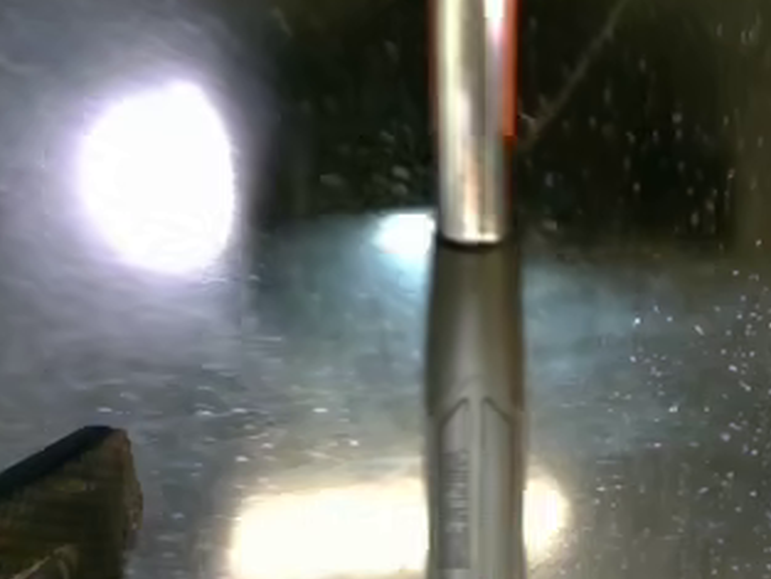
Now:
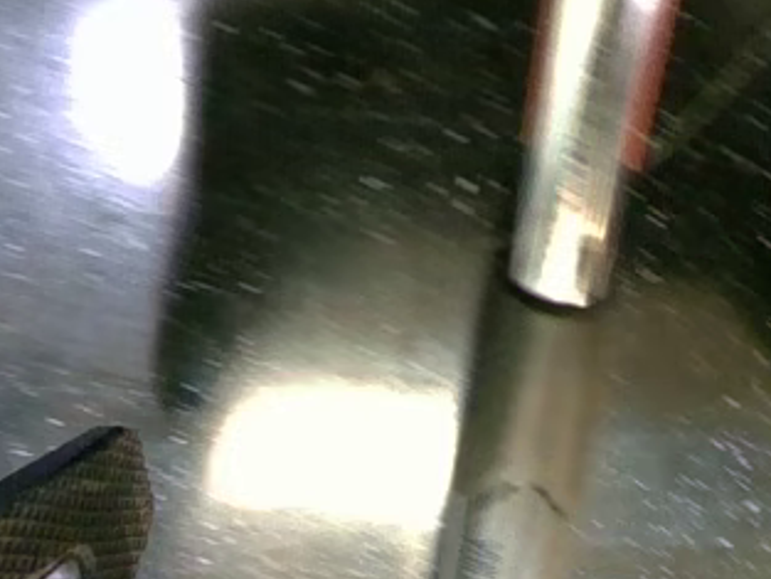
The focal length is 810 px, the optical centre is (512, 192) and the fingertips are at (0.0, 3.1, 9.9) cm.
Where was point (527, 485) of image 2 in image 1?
[479, 399]
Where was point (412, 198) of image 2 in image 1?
[361, 189]
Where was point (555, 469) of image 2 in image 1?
[498, 382]
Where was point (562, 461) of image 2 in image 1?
[503, 375]
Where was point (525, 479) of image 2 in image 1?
[477, 394]
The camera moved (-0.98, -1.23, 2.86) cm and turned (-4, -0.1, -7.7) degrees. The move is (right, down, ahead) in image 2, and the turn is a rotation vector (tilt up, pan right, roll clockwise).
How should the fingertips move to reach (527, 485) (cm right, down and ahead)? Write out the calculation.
Match in image 1: (479, 399)
Lens distortion: small
With the camera's turn undone = (479, 399) rotated by (4, 0.1, 7.7) degrees = (458, 334)
Disparity in y = 334 - 485 = -151 px
Pixels from centre = 334 - 192 = 142 px
Depth = (focal length · move down - pixels from centre · move ahead) / disparity = (810 · (-1.23) - 142 · 2.86) / (-151) = (-996.3 - 406.12) / (-151) = -1402.42 / (-151) = 9.3 cm
Right of the camera = (x - centre x) · depth / focal length = (527 - 512) · 9.3 / 810 = 0.2 cm
Down from the camera = (y - centre y) · depth / focal length = (485 - 192) · 9.3 / 810 = 3.4 cm
Offset = (right, down, depth) - fingertips = (0.2, 3.4, 9.3) - (0.0, 3.1, 9.9) = (0.2, 0.3, -0.6) cm
Is that point where the fingertips would close? yes
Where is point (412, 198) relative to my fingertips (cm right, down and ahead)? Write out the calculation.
Match in image 1: (361, 189)
Lens distortion: small
With the camera's turn undone = (361, 189) rotated by (4, 0.1, 7.7) degrees = (367, 112)
Disparity in y = 112 - 198 = -86 px
Pixels from centre = 112 - 192 = -80 px
Depth = (focal length · move down - pixels from centre · move ahead) / disparity = (810 · (-1.23) - (-80) · 2.86) / (-86) = (-996.3 - (-228.8)) / (-86) = -767.5 / (-86) = 8.9 cm
Right of the camera = (x - centre x) · depth / focal length = (412 - 512) · 8.9 / 810 = -1.1 cm
Down from the camera = (y - centre y) · depth / focal length = (198 - 192) · 8.9 / 810 = 0.1 cm
Offset = (right, down, depth) - fingertips = (-1.1, 0.1, 8.9) - (0.0, 3.1, 9.9) = (-1.1, -3.0, -1.0) cm
Is that point where the fingertips would close? no
